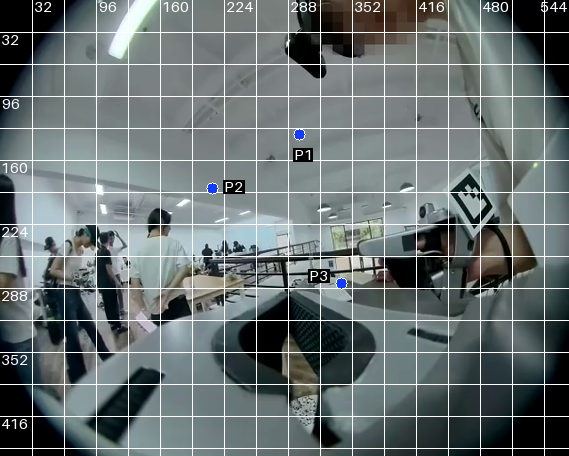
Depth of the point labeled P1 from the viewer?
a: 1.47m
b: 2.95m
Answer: b
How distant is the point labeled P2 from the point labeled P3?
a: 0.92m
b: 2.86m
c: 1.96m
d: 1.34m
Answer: b
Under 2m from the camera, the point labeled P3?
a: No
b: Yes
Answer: b
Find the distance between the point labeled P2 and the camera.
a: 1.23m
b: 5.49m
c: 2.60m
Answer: c
